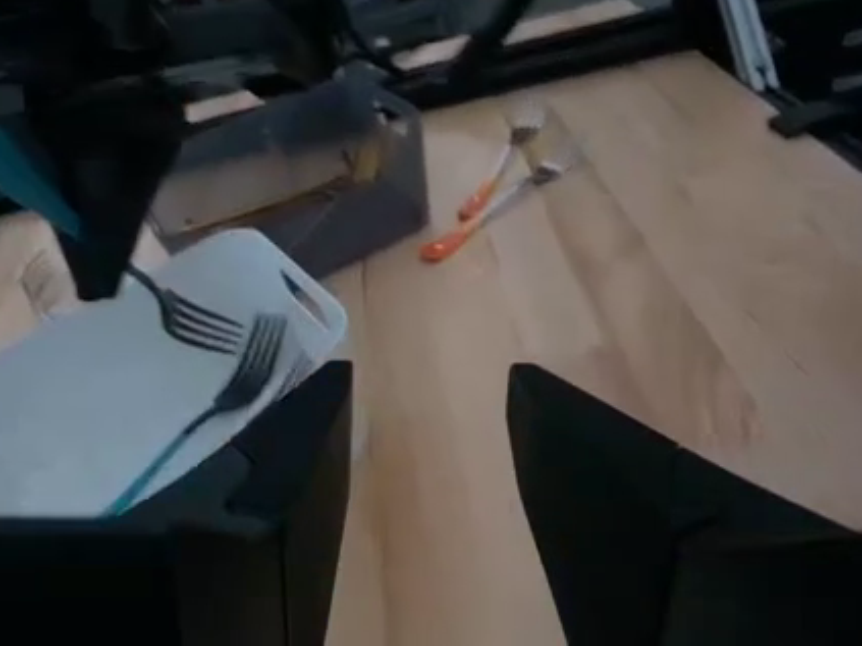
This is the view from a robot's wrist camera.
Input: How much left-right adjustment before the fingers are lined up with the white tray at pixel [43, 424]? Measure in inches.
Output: 7.9 in to the left
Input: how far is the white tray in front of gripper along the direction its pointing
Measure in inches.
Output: 8.8 in
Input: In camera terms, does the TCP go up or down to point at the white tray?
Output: down
